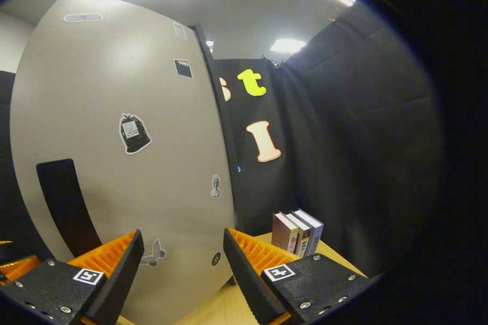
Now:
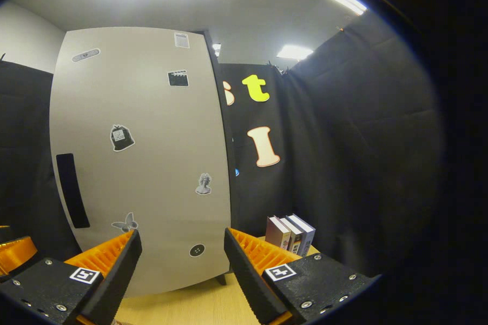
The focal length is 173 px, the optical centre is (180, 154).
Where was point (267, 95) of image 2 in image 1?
[263, 89]
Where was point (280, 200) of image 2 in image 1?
[284, 195]
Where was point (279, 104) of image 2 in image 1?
[276, 98]
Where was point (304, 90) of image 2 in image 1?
[300, 82]
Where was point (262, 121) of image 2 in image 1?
[261, 116]
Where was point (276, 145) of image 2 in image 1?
[276, 139]
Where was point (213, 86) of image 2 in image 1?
[209, 82]
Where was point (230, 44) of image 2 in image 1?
[223, 40]
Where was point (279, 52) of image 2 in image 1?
[272, 46]
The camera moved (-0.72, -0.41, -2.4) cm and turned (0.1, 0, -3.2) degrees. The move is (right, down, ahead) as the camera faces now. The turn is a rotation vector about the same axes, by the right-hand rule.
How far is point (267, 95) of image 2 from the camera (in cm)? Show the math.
Same point in image 1: (263, 89)
Lens distortion: too large to triangulate
Estimated depth ~ 108.6 cm
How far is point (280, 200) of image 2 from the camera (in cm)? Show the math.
Same point in image 1: (284, 195)
Lens distortion: too large to triangulate
Estimated depth ~ 92.9 cm
